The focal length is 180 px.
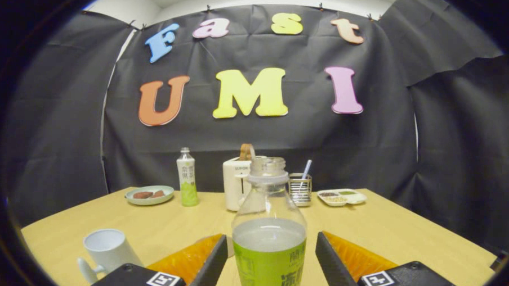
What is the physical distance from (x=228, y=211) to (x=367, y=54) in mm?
1102

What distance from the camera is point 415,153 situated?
660 millimetres

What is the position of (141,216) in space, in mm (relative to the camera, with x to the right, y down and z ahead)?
(-344, 230, 416)

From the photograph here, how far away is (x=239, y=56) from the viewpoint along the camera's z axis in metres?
0.839

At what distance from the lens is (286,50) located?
0.821 meters

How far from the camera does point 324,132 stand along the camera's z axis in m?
0.747

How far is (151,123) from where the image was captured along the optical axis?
827 millimetres

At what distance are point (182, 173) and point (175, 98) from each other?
19.65 inches

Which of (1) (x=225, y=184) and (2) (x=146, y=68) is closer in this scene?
(1) (x=225, y=184)

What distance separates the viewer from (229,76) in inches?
32.71

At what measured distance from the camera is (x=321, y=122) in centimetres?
75.2

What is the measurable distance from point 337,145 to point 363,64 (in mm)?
539

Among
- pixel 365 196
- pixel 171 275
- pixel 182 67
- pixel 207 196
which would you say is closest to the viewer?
pixel 171 275

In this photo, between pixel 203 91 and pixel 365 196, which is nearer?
pixel 365 196

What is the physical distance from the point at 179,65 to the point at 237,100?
0.448 m

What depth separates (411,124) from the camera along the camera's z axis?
0.677 metres

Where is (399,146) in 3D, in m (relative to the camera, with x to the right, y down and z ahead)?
(0.712, -0.008, 0.684)
